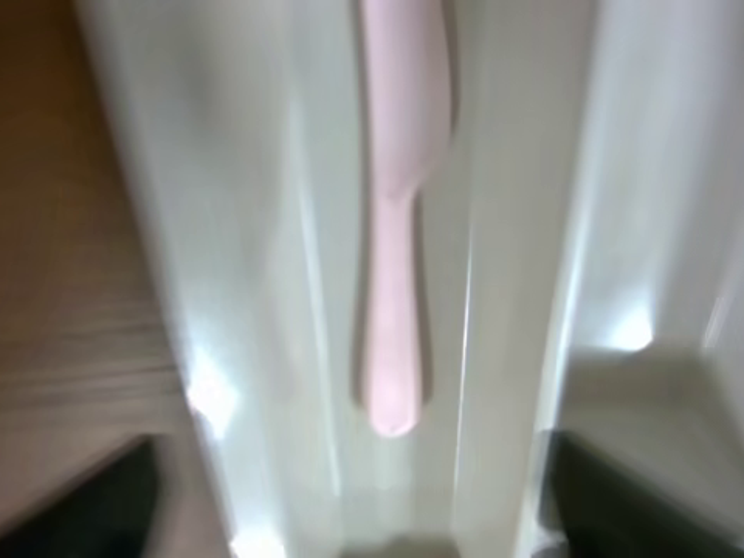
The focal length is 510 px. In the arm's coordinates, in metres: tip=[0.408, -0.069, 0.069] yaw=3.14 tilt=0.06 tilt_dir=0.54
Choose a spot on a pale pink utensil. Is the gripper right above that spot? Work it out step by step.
Pale pink utensil: at (408, 67)
Spot straight below the gripper: (369, 271)
Error right in the image ≈ 0.010 m
Error up in the image ≈ 0.062 m
Image right, in the arm's axes = (cos(yaw), sin(yaw)) = (cos(3.14), sin(3.14)) = (-1.000, 0.002)
Image up, in the arm's axes = (-sin(yaw), cos(yaw)) = (-0.002, -1.000)
Move = error right * image right + error up * image up = 0.010 * (-1.000, 0.002) + 0.062 * (-0.002, -1.000) = (-0.010, -0.062) m
New position = tip + move = (0.408, -0.069) + (-0.010, -0.062) = (0.398, -0.131) m
Distance to move = sqrt((-0.010)^2 + (-0.062)^2) = 0.063 m
Lined up (within 0.02 m)? 0.063 >= 0.02, so no
